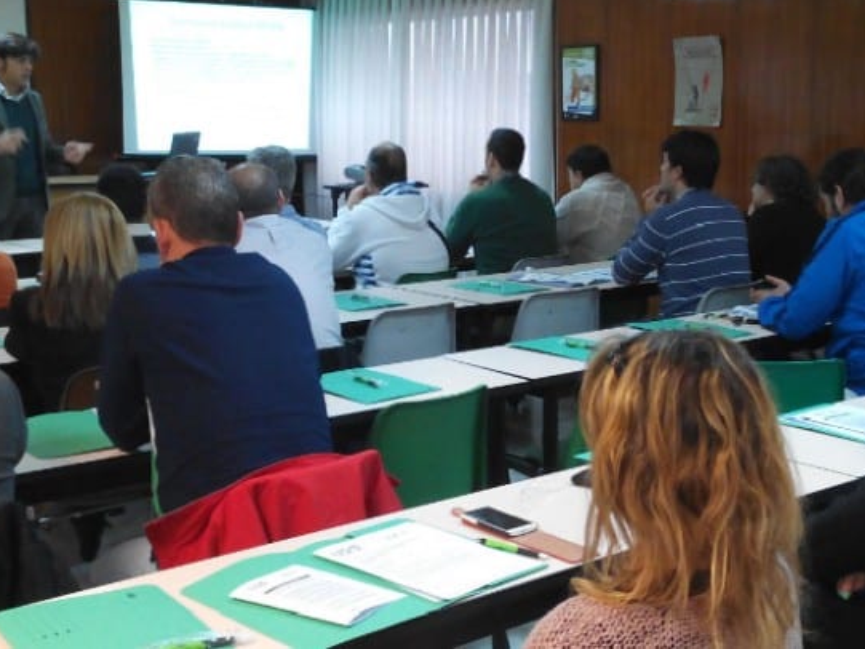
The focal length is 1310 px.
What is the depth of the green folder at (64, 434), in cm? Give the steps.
Edge pixels: (26, 451), (110, 439)
Physical span ≈ 20.1 cm
Span in the image = √((110 - 26)² + (451 - 439)²) = 85 px
Depth = focal length × physical span / span in the image = 1310 × 20.1 / 85 = 309.8 cm
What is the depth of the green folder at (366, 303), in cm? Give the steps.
Edge pixels: (336, 304), (407, 304)
Physical span ≈ 27.6 cm
Span in the image = 407 - 336 = 71 px
Depth = focal length × physical span / span in the image = 1310 × 27.6 / 71 = 509.2 cm
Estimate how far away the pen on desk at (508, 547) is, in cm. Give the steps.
Edge pixels: (477, 539), (540, 555)
Physical span ≈ 11.0 cm
Span in the image = √((540 - 477)² + (555 - 539)²) = 65 px
Depth = focal length × physical span / span in the image = 1310 × 11.0 / 65 = 221.7 cm
